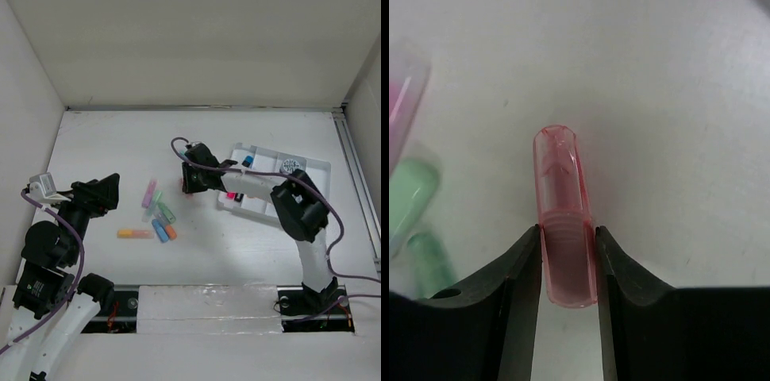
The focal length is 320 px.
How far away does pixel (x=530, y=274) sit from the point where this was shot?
It's 10.2 centimetres away.

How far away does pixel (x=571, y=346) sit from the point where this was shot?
It's 18.3 centimetres away.

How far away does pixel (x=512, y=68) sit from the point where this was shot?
It's 15.1 centimetres away.

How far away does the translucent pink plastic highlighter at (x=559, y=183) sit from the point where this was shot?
It's 14.5 centimetres away.

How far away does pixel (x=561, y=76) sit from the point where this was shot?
It's 14.6 centimetres away.

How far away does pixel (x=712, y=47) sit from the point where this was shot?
It's 12.7 centimetres away.

